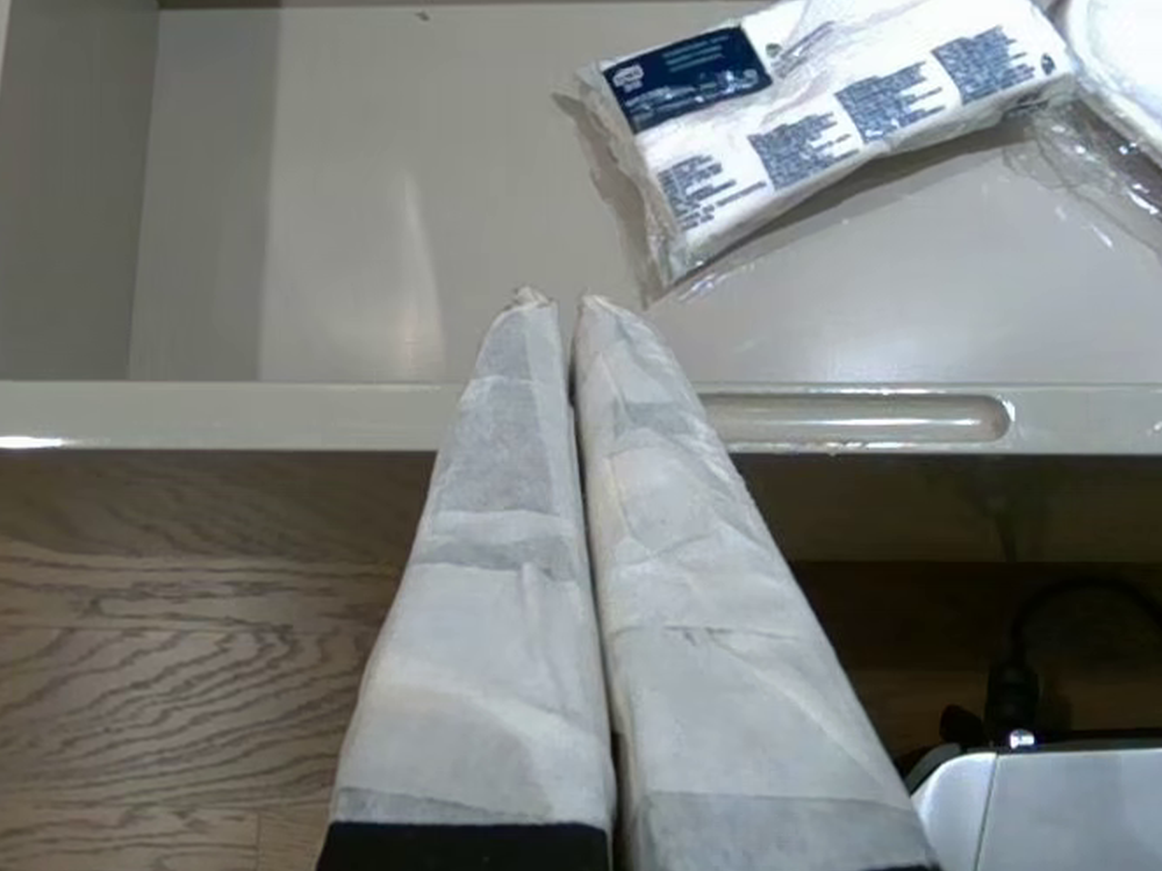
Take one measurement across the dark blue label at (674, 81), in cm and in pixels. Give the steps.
Actual size ≈ 6.8 cm
Edges: (619, 101), (756, 52)
Size in pixels = sqrt((756 - 619)^2 + (101 - 52)^2) = 145 px
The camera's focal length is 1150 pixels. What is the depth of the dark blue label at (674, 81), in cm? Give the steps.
Depth = focal length * actual size / size in pixels = 1150 * 6.8 / 145 = 53.9 cm
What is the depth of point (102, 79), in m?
0.500
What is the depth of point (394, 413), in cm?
30.1
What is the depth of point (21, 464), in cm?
33.0
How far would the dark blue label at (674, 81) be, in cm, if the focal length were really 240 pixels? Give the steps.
Depth = focal length * actual size / size in pixels = 240 * 6.8 / 145 = 11.3 cm
